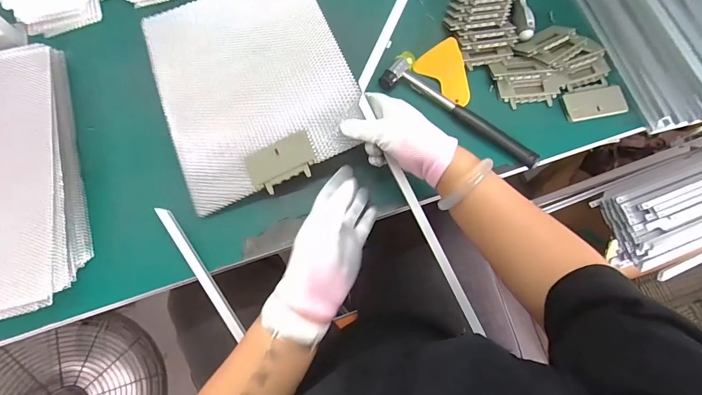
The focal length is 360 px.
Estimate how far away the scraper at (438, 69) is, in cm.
52.4
